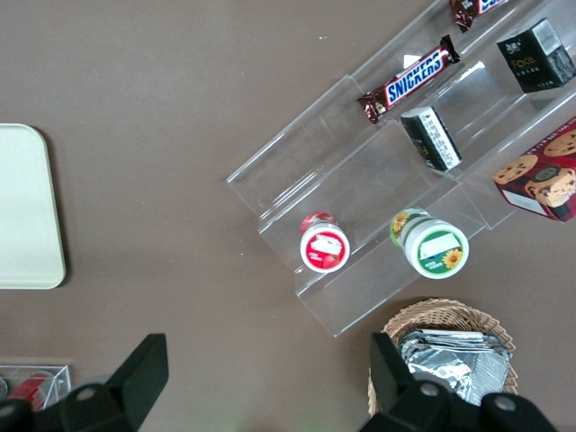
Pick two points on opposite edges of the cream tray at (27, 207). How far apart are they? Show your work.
Real size ≈ 26.6 cm
Opposite edges: (33, 127), (33, 289)
Apparent size = 289 − 127 = 162 px
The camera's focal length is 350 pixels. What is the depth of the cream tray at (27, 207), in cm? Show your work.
Depth = focal length × real size ÷ apparent size = 350 × 26.6 ÷ 162 = 57.5 cm
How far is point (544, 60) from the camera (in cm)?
36.6
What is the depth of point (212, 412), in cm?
64.0
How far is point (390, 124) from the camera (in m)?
0.51
